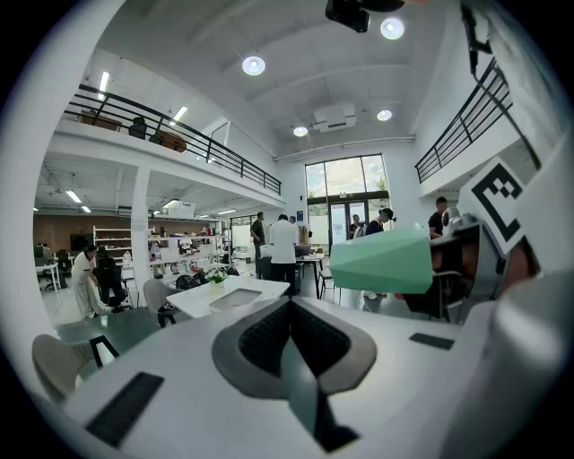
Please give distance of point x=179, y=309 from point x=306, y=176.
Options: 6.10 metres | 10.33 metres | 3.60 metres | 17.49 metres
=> 6.10 metres
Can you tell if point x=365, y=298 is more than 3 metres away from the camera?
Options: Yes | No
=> No
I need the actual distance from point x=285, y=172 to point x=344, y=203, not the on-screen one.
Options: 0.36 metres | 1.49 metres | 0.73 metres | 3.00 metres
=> 3.00 metres
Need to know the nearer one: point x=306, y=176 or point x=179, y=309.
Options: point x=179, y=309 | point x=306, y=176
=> point x=179, y=309
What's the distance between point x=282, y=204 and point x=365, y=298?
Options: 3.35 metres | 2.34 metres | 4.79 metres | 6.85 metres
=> 4.79 metres
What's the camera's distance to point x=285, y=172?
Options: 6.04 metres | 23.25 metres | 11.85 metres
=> 6.04 metres
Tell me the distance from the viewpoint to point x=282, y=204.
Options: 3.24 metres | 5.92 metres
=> 5.92 metres
